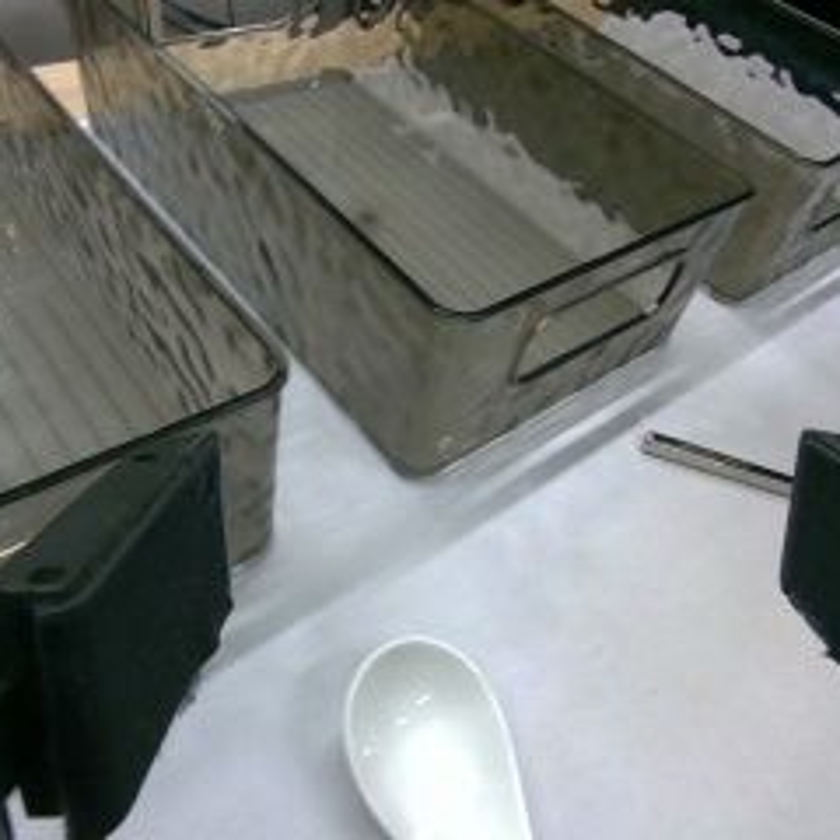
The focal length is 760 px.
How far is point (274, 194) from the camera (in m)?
0.246
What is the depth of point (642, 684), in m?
0.226
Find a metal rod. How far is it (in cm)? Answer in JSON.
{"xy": [666, 446], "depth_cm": 28.5}
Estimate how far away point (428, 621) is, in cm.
22.7
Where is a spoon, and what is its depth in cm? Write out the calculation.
Location: (428, 747)
Opposite edges: (352, 761), (506, 730)
Size in the image = sqrt((506 - 352)**2 + (761 - 730)**2) = 157 px
Actual size ~ 4.1 cm
Depth = focal length * actual size / size in the image = 760 * 4.1 / 157 = 19.8 cm
